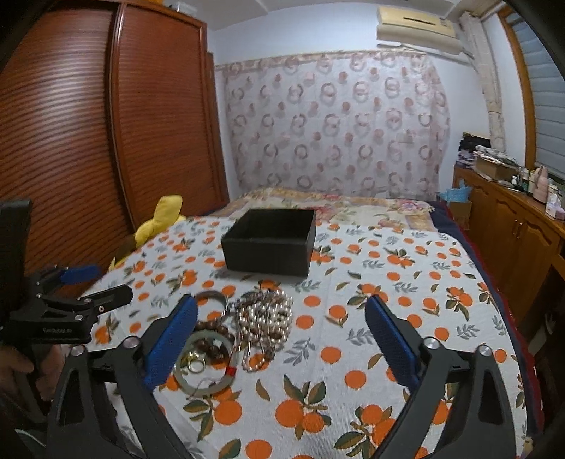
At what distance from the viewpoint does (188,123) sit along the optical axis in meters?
1.071

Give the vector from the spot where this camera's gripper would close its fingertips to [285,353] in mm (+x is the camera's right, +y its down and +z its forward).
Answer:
(3, 82, 72)

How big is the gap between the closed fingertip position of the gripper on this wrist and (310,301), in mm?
148

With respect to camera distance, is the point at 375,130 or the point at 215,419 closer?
the point at 215,419

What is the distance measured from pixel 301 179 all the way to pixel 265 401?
2.213m

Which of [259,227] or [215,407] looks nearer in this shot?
[215,407]

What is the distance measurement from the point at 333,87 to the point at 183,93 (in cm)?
142.8

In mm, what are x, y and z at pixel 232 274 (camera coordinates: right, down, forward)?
(-75, 56, 330)

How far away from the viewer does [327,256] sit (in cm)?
35.2

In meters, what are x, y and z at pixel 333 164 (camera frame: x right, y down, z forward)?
(0.524, -0.739, 2.042)

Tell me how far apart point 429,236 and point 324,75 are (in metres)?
2.020

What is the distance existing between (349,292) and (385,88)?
2135mm

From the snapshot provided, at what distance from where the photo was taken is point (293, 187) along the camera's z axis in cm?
228.3

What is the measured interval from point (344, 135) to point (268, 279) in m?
1.992

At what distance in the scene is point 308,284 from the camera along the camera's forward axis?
29.5 centimetres

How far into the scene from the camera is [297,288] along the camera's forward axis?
0.950ft

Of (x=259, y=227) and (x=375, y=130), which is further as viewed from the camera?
(x=375, y=130)

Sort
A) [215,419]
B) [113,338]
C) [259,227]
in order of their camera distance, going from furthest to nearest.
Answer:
[259,227] → [113,338] → [215,419]

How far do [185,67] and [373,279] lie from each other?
143.2 cm

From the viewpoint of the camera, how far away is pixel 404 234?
389mm

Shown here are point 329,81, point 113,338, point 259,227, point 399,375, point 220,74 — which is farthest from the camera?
point 220,74

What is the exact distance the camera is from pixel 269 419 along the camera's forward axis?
0.137m

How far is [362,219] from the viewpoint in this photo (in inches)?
45.09

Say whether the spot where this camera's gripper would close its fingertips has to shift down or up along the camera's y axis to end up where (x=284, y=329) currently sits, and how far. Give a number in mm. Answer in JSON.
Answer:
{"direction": "down", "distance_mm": 60}

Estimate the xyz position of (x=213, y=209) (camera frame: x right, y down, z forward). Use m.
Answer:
(-0.430, -0.182, 1.335)

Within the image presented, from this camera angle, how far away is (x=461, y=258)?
0.292 m

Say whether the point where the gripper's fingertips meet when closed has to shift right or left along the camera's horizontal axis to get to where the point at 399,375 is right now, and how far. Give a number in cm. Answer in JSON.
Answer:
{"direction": "right", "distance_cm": 4.7}
